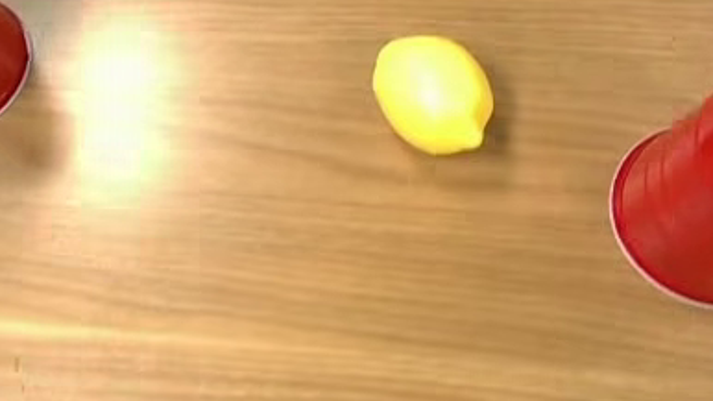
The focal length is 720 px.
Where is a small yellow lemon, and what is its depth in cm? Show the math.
Position in the image: (435, 95)
Opposite edges: (433, 36), (433, 154)
Size in the image = 154 − 36 = 118 px
Actual size ≈ 5.6 cm
Distance from the camera = focal length × actual size / size in the image = 720 × 5.6 / 118 = 34.2 cm
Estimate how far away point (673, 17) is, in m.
0.386
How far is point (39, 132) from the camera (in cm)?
39.9
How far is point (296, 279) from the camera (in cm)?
36.0
